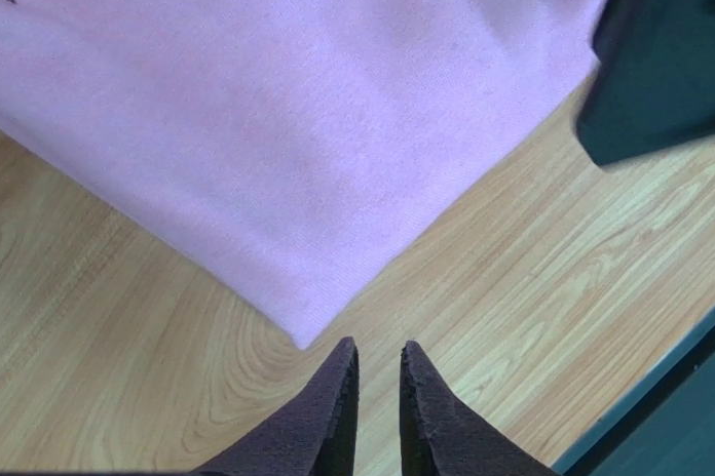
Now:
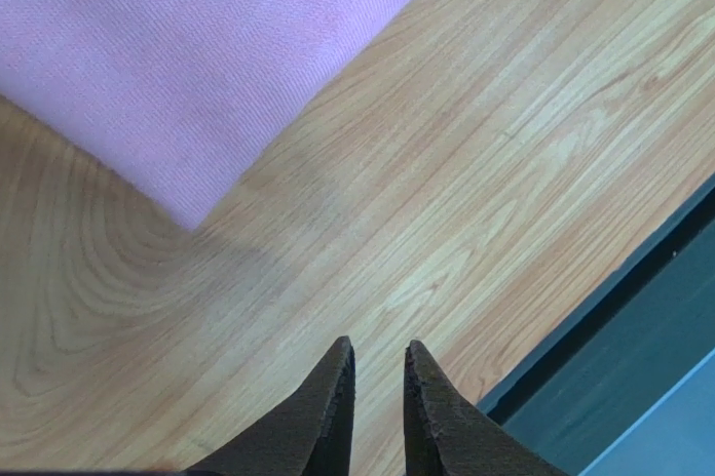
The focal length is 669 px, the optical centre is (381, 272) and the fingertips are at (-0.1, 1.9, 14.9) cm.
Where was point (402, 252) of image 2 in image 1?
[454, 360]
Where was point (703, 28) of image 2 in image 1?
[686, 193]
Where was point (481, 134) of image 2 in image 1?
[511, 275]
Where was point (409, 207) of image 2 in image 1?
[458, 327]
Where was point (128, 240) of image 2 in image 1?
[265, 348]
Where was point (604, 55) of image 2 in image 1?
[604, 217]
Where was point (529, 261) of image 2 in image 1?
[560, 369]
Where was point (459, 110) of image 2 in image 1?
[493, 259]
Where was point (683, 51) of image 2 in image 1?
[672, 210]
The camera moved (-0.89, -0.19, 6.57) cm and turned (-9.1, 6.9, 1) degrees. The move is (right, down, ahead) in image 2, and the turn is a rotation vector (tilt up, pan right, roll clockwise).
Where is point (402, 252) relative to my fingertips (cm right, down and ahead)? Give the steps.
Same point in image 1: (454, 360)
Lens distortion: small
With the camera's turn undone = (454, 360) rotated by (9.1, -6.9, -1) degrees = (373, 252)
Shift in x = 373 - 402 = -29 px
Pixels from centre = 373 - 381 = -8 px
Depth = (focal length × move right - pixels from centre × move ahead) / shift = (669 × (-0.89) - (-8) × 6.57) / (-29) = (-595.41 - (-52.56)) / (-29) = -542.85 / (-29) = 18.7 cm
Right of the camera = (x - centre x) × depth / focal length = (402 - 381) × 18.7 / 669 = 0.6 cm
Down from the camera = (y - centre y) × depth / focal length = (252 - 272) × 18.7 / 669 = -0.6 cm
Offset = (right, down, depth) - fingertips = (0.6, -0.6, 18.7) - (-0.1, 1.9, 14.9) = (0.7, -2.5, 3.8) cm
Would closing now pinch that exact spot? no
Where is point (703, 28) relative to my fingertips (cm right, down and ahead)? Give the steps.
Same point in image 1: (686, 193)
Lens distortion: small
With the camera's turn undone = (686, 193) rotated by (9.1, -6.9, -1) degrees = (599, 84)
Shift in x = 599 - 703 = -104 px
Pixels from centre = 599 - 381 = 218 px
Depth = (focal length × move right - pixels from centre × move ahead) / shift = (669 × (-0.89) - 218 × 6.57) / (-104) = (-595.41 - 1432.26) / (-104) = -2027.67 / (-104) = 19.5 cm
Right of the camera = (x - centre x) × depth / focal length = (703 - 381) × 19.5 / 669 = 9.4 cm
Down from the camera = (y - centre y) × depth / focal length = (28 - 272) × 19.5 / 669 = -7.1 cm
Offset = (right, down, depth) - fingertips = (9.4, -7.1, 19.5) - (-0.1, 1.9, 14.9) = (9.5, -9.0, 4.6) cm
Would closing now pinch that exact spot? no
